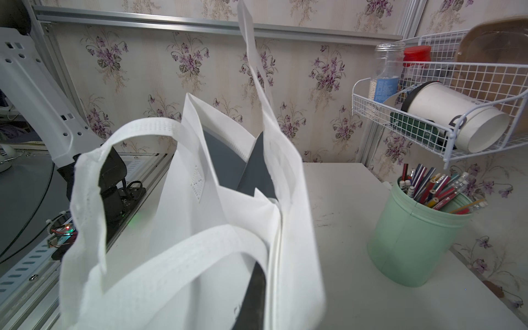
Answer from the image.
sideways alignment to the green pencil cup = right: 0.23 m
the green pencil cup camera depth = 0.29 m
